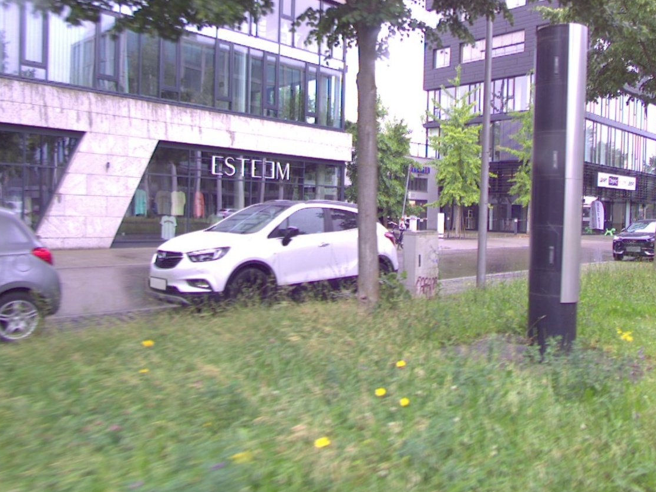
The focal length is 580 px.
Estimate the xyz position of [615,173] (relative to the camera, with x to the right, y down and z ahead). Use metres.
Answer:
(20.79, -5.05, 41.03)

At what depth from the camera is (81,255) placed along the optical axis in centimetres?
1579

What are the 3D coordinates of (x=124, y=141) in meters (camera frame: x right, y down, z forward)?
(-6.29, -3.12, 18.24)

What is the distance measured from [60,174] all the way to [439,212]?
84.4ft

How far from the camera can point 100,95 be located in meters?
17.7

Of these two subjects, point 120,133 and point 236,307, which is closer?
point 236,307

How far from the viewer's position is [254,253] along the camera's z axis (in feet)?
26.3

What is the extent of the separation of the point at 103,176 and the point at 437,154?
1283 inches

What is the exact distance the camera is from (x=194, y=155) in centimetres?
2455

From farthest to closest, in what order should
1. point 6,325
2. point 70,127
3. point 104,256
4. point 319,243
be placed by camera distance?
point 70,127 > point 104,256 > point 319,243 > point 6,325

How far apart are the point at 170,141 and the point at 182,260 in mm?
12522

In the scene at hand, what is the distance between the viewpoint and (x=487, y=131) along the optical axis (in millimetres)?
10003

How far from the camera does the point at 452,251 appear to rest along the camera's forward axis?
21.6 m

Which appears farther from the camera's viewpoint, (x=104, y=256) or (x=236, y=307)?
(x=104, y=256)

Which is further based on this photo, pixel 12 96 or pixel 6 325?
pixel 12 96

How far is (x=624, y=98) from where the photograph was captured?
558 inches

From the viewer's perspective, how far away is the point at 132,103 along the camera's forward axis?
1831 cm

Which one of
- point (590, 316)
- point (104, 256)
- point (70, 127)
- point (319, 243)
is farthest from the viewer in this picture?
point (70, 127)

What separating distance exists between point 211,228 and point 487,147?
491cm

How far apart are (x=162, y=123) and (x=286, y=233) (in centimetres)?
1225

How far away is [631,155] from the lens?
150 ft

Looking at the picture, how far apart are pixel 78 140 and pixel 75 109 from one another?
0.87 meters

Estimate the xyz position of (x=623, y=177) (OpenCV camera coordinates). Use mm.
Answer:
(21857, -4898, 41969)
